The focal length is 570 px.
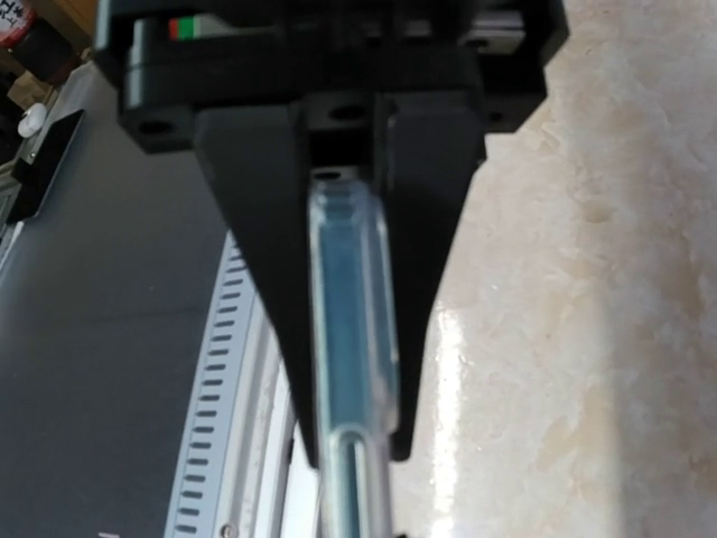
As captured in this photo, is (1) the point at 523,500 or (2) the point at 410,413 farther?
(1) the point at 523,500

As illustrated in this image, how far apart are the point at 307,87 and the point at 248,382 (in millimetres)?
292

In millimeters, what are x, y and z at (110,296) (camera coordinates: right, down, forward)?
(-213, 24, 479)

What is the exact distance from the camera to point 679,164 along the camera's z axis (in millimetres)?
303

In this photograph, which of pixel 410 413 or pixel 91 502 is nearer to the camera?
pixel 410 413

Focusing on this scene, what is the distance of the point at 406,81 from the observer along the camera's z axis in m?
0.10

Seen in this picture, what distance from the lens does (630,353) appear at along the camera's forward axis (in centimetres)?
27.0

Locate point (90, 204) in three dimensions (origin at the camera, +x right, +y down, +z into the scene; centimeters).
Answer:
(-27.8, -6.9, 57.0)

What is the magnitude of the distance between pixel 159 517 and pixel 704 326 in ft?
1.12

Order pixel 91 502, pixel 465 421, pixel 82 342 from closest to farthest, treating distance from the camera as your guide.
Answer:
1. pixel 465 421
2. pixel 91 502
3. pixel 82 342

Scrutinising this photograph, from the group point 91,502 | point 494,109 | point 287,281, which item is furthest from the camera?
point 91,502

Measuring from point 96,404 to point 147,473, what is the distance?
0.291 feet

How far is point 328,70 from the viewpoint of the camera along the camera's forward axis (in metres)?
0.10

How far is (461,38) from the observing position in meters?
0.11

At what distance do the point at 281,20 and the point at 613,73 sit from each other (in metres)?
0.32

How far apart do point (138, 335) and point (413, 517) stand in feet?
0.88

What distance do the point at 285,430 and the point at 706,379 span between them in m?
0.23

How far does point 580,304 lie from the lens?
0.964ft

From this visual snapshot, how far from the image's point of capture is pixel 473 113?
0.10 meters

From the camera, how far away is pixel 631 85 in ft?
1.12

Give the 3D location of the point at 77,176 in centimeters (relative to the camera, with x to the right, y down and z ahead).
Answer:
(-31.7, -10.7, 61.5)

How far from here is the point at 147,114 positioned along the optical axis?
10.4cm

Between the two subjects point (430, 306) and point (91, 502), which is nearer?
point (430, 306)
